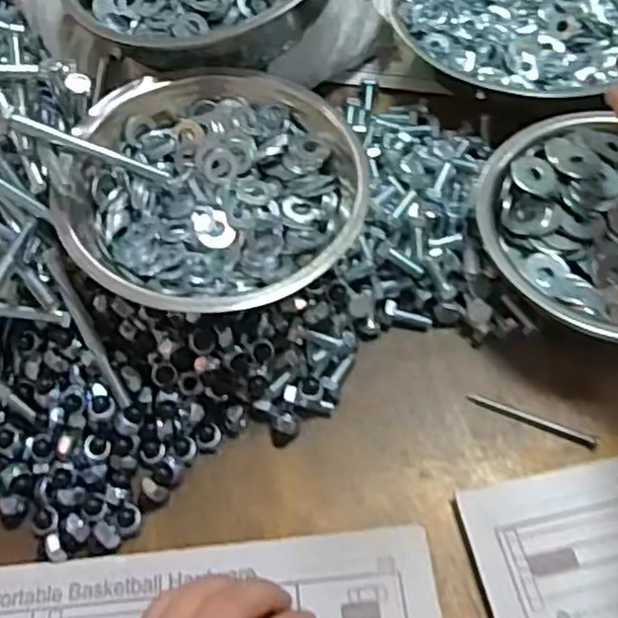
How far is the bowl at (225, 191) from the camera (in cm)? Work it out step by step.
Opposite edges: (48, 195), (369, 195)
Physical span: about 20.2 cm
Apparent span = 369 - 48 = 321 px
Focal length: about 700 px
Depth = focal length * physical span / apparent span = 700 * 20.2 / 321 = 44.0 cm
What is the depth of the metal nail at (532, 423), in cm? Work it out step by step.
Opposite edges: (467, 395), (598, 446)
Physical span: about 8.6 cm
Apparent span = sqrt((598 - 467)^2 + (446 - 395)^2) = 141 px
Depth = focal length * physical span / apparent span = 700 * 8.6 / 141 = 42.7 cm
